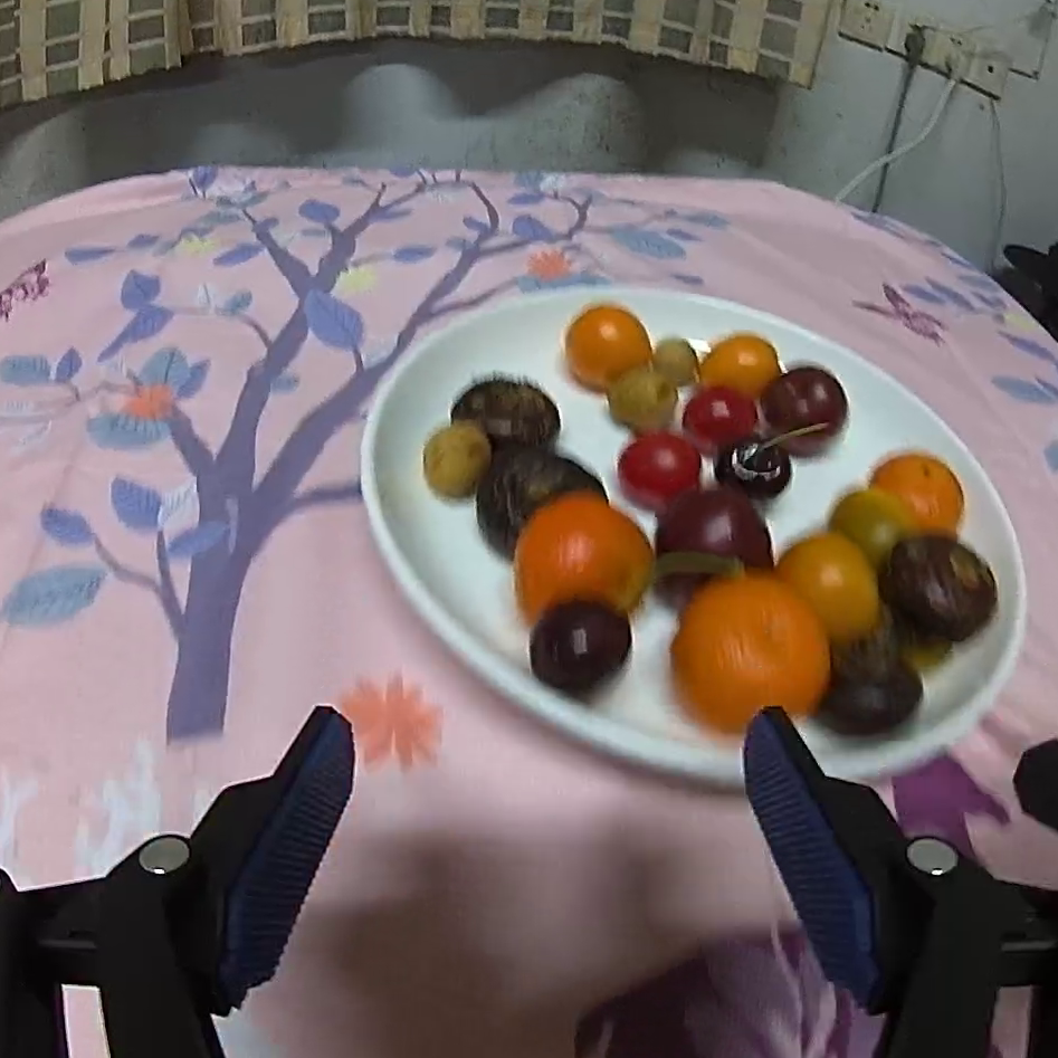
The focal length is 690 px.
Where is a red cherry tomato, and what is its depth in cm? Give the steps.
Position in the image: (658, 464)
Opposite edges: (623, 491), (691, 445)
Size in the image = sqrt((691 - 623)^2 + (491 - 445)^2) = 82 px
Real size: about 3.0 cm
Distance from the camera = focal length * real size / size in the image = 690 * 3.0 / 82 = 25.2 cm
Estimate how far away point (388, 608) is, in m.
0.22
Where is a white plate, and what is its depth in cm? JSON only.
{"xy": [441, 363], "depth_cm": 27.5}
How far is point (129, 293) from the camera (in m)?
0.33
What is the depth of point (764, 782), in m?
0.11
